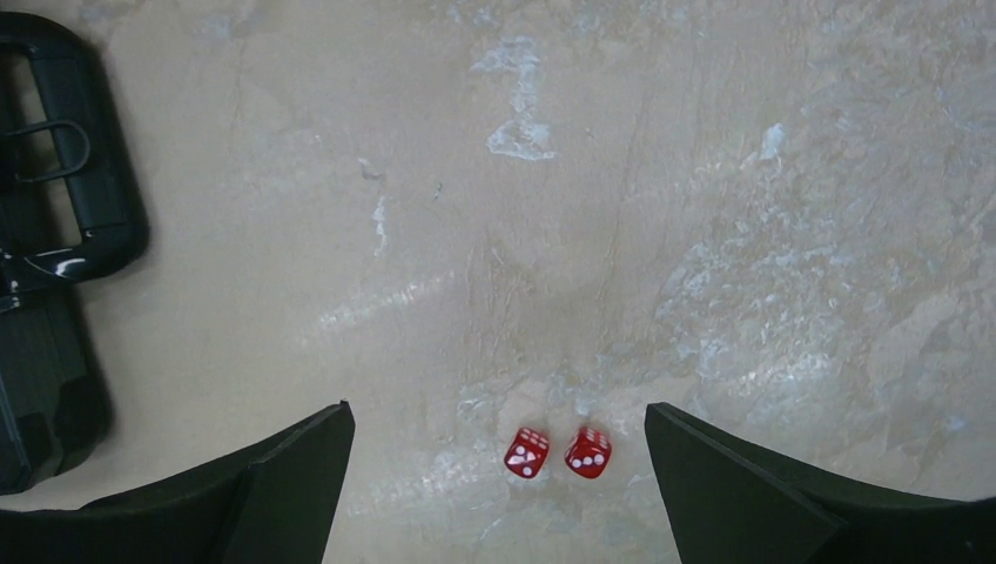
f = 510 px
the red die @ (527, 452) camera depth: 0.244 m.
the red die @ (527, 452) left or right of hand: Right.
